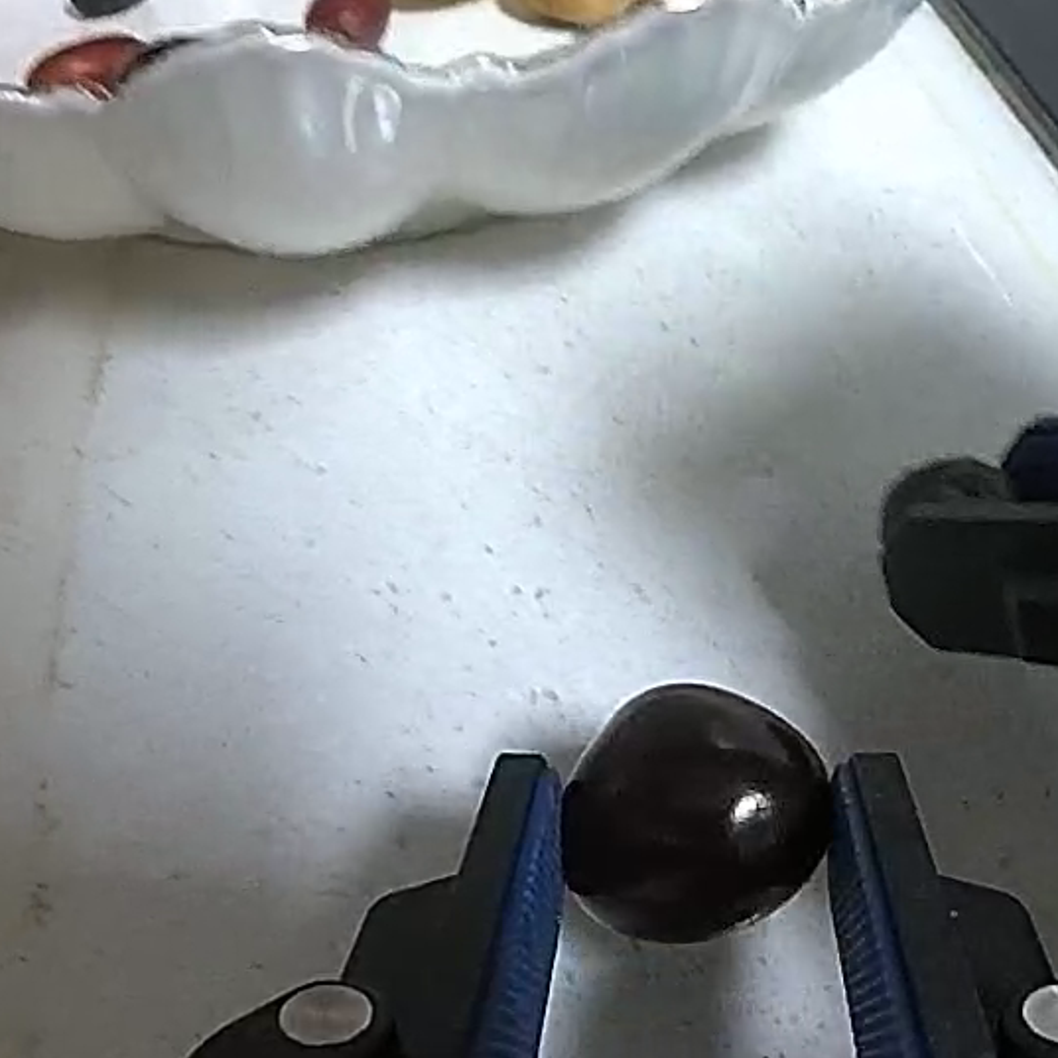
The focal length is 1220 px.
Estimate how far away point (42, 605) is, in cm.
16.5
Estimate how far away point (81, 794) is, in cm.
14.7
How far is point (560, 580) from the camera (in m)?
0.179
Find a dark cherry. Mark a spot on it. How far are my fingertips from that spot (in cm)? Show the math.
Where the fingertips would meet: pixel (691, 795), depth ≈ 13.1 cm
Dark cherry: pixel (690, 798), depth ≈ 11.7 cm
Forward = object depth - fingertip depth = 11.7 - 13.1 = -1.4 cm
Right of the fingertips ≈ 0.0 cm
Down from the fingertips ≈ -0.3 cm
Distance = √(forward² + right² + down²) = √((-1.4)² + 0.0² + (-0.3)²) = 1.4 cm
